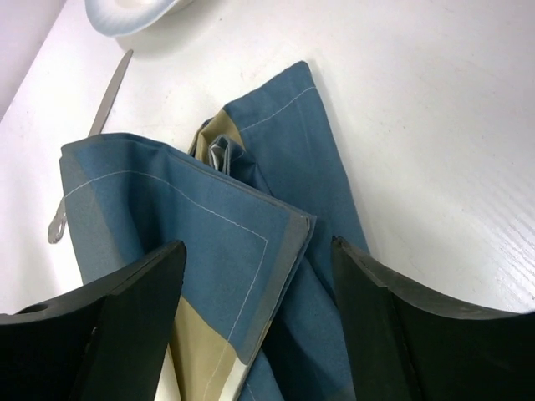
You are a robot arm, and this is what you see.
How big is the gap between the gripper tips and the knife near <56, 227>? about 12.7in
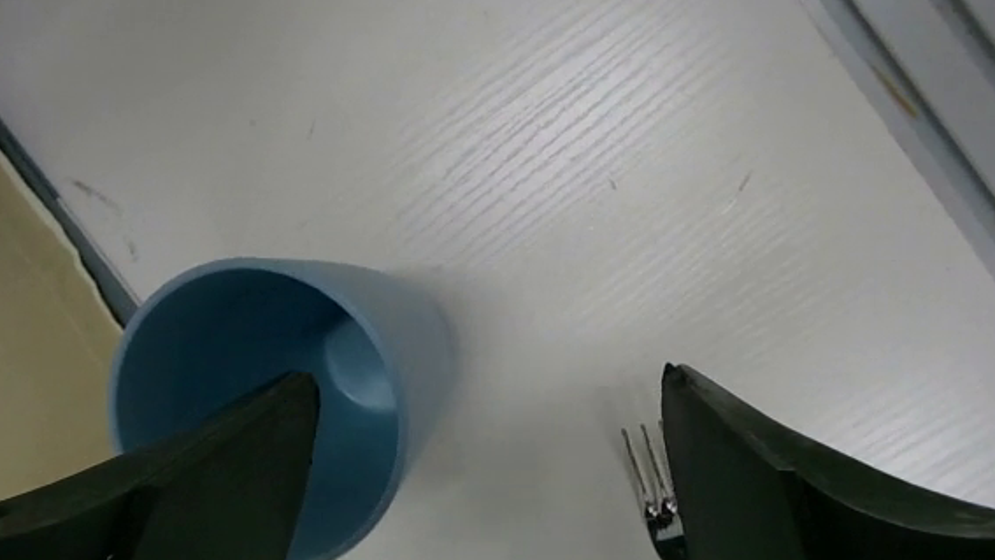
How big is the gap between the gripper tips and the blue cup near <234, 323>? about 3.8in
